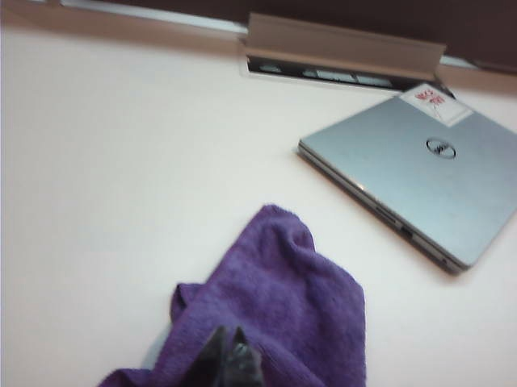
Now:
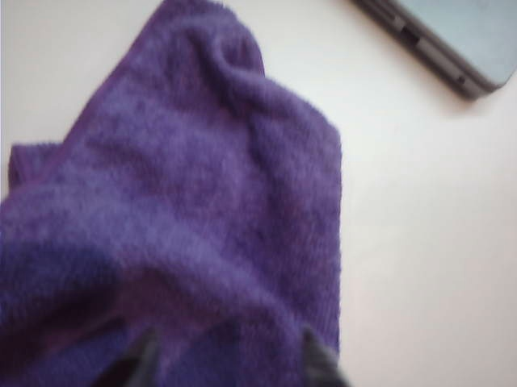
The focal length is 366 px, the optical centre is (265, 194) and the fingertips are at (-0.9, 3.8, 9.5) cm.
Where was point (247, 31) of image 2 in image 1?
[306, 227]
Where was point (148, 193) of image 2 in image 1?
[246, 316]
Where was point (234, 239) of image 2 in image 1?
[296, 351]
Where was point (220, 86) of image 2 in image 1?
[289, 257]
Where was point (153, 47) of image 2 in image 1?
[251, 233]
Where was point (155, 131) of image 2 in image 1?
[253, 280]
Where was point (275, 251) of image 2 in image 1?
[323, 361]
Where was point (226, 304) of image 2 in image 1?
[296, 382]
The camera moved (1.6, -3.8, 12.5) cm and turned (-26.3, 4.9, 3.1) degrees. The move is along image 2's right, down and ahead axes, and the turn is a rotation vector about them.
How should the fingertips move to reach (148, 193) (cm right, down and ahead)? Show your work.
In image 1: (246, 316)
Lens distortion: small
Corrected for the turn = (246, 316) rotated by (26.3, -4.9, -3.1) degrees = (217, 145)
Disparity in x = 217 − 148 = 69 px
Pixels from centre = 217 − 265 = -48 px
Depth = (focal length × move right − pixels from centre × move ahead) / disparity = (366 × 1.6 − (-48) × 12.5) / 69 = (585.6 − (-600)) / 69 = 1185.6 / 69 = 17.2 cm
Right of the camera = (x − centre x) × depth / focal length = (148 − 265) × 17.2 / 366 = -5.5 cm
Down from the camera = (y − centre y) × depth / focal length = (193 − 194) × 17.2 / 366 = 0.0 cm
From the fingertips = (right, down, depth) − fingertips = (-5.5, 0.0, 17.2) − (-0.9, 3.8, 9.5) = (-4.6, -3.8, 7.7) cm
Is that point where the fingertips would close? no
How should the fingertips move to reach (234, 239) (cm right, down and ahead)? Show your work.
In image 1: (296, 351)
Lens distortion: small
Corrected for the turn = (296, 351) rotated by (26.3, -4.9, -3.1) degrees = (266, 173)
Disparity in y = 173 − 239 = -66 px
Pixels from centre = 173 − 194 = -21 px
Depth = (focal length × move down − pixels from centre × move ahead) / disparity = (366 × (-3.8) − (-21) × 12.5) / (-66) = (-1390.8 − (-262.5)) / (-66) = -1128.3 / (-66) = 17.1 cm
Right of the camera = (x − centre x) × depth / focal length = (234 − 265) × 17.1 / 366 = -1.4 cm
Down from the camera = (y − centre y) × depth / focal length = (239 − 194) × 17.1 / 366 = 2.1 cm
From the fingertips = (right, down, depth) − fingertips = (-1.4, 2.1, 17.1) − (-0.9, 3.8, 9.5) = (-0.5, -1.7, 7.6) cm
Is that point where the fingertips would close? no
